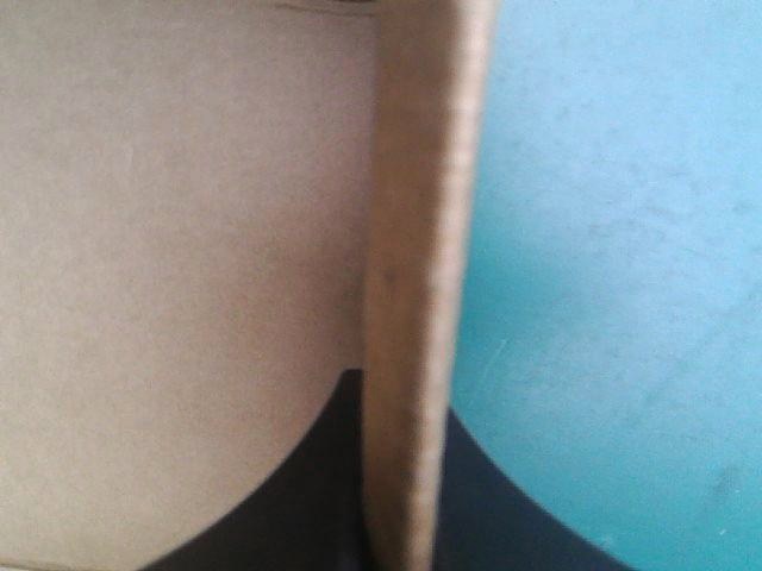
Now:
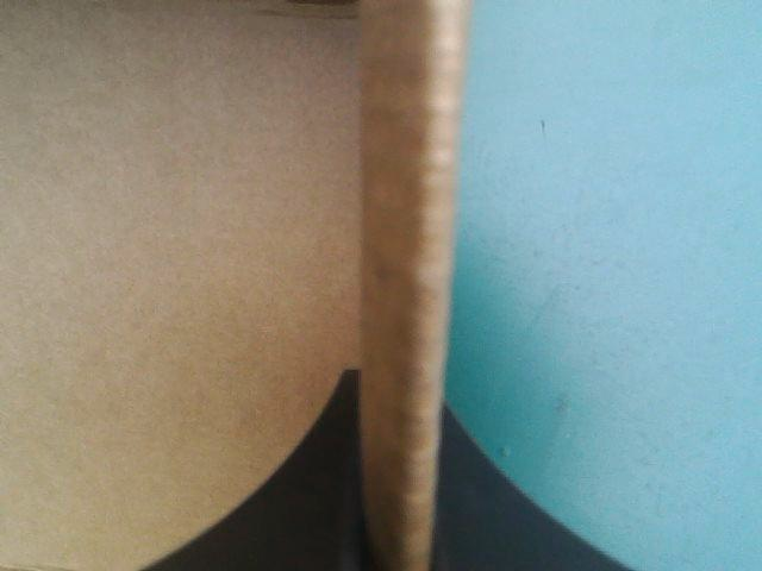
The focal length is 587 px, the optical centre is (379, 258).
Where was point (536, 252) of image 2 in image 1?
[742, 202]
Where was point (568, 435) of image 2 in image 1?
[720, 531]
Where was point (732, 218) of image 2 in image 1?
out of view
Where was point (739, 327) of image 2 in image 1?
out of view
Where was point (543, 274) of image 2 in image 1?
[747, 248]
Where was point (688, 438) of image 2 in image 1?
out of view
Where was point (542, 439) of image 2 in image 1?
[673, 533]
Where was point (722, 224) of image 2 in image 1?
out of view
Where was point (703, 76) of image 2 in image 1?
out of view
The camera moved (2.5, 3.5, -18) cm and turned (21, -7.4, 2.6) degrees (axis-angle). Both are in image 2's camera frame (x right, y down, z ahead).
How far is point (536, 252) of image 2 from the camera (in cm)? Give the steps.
In image 1: (742, 202)
Lens distortion: small
Without the rotation = (742, 202) rotated by (-21, 7.4, -2.6) degrees = (872, 406)
Shift in x = 872 - 536 = 336 px
Pixels from centre = 872 - 379 = 493 px
Depth = (focal length * move right - pixels from centre * move ahead) / shift = (587 * 2.5 - 493 * (-18)) / 336 = (1467.5 - (-8874)) / 336 = 10341.5 / 336 = 30.8 cm
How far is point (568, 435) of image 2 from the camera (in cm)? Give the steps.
In image 1: (720, 531)
Lens distortion: small
Without the rotation = (720, 531) rotated by (-21, 7.4, -2.6) degrees = (991, 895)
Shift in y = 895 - 435 = 460 px
Pixels from centre = 895 - 258 = 637 px
Depth = (focal length * move down - pixels from centre * move ahead) / shift = (587 * 3.5 - 637 * (-18)) / 460 = (2054.5 - (-11466)) / 460 = 13520.5 / 460 = 29.4 cm
